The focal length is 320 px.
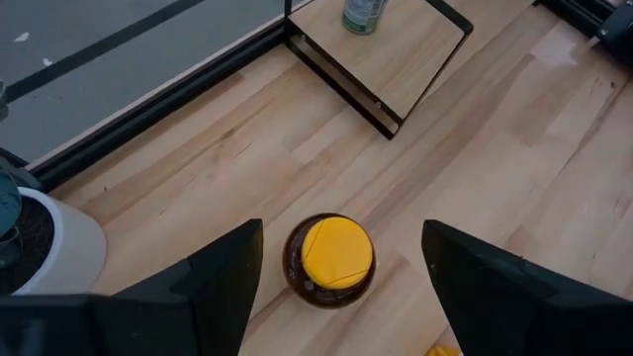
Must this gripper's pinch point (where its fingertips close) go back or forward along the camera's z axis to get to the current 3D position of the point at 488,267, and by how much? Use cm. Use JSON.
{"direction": "back", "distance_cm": 3.7}

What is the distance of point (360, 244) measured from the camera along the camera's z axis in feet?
0.705

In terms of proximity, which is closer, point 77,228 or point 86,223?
point 77,228

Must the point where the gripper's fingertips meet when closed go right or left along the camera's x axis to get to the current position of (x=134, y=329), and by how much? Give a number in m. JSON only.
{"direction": "left", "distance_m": 0.035}

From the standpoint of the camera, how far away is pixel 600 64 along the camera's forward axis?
0.510 m

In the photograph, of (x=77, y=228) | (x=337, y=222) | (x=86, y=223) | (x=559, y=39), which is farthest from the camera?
(x=559, y=39)

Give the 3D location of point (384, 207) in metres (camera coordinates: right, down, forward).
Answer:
(0.076, 0.030, 0.373)

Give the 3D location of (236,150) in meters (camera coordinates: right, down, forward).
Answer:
(-0.095, -0.036, 0.375)

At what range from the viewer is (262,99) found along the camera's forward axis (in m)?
0.405

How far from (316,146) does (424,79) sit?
6.14 inches

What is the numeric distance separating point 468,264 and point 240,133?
0.340m

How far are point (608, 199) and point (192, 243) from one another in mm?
523

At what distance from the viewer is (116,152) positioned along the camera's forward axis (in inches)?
13.96

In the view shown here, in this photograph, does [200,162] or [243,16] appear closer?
[200,162]

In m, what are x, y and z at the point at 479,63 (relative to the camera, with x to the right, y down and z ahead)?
(0.241, -0.176, 0.476)

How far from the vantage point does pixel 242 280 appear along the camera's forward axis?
0.085 meters

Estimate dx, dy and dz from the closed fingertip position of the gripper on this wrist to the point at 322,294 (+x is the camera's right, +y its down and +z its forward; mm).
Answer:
(-7, 58, 110)

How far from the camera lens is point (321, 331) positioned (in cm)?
31.6

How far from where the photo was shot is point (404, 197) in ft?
1.249

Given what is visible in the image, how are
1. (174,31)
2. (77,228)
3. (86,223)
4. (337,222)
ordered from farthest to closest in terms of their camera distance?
1. (174,31)
2. (86,223)
3. (77,228)
4. (337,222)

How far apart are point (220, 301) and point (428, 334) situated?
1.048 feet

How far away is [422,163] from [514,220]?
5.13 inches

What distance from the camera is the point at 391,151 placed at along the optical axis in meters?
0.401

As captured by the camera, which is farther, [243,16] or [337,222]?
[243,16]

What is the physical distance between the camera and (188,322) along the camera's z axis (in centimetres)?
5.7

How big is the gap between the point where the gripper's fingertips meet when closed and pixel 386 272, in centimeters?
25.7

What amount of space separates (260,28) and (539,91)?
41.6 centimetres
